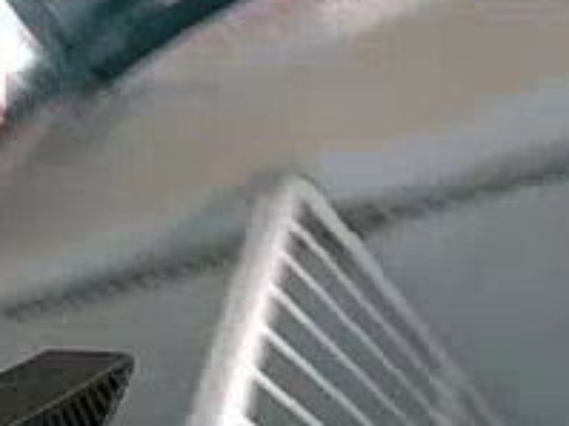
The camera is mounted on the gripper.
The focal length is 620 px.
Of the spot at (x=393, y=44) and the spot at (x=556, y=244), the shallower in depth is the spot at (x=393, y=44).
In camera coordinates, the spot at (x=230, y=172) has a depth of 290 mm.
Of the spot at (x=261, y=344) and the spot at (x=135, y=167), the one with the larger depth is the spot at (x=135, y=167).
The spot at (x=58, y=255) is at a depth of 372 mm.
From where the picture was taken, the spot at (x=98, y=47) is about 270 mm away.
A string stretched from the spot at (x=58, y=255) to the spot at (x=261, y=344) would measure 186 mm.
